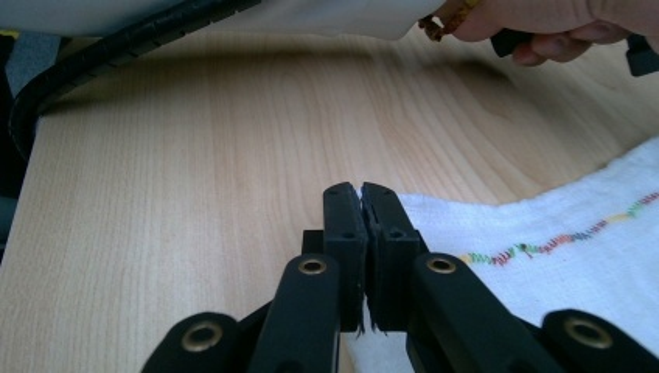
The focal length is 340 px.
1. Tell me the distance from the camera to the spot at 495,173. Answer in millimetres. No need to be exact.
184 millimetres
2. The spot at 485,143 or the spot at 532,233: which one is farther away from the camera?
The spot at 485,143
3. Not the pixel distance, the real one: how far is the spot at 109,86 from the spot at 485,143 (millimetres)? No need to be exact.
216 millimetres
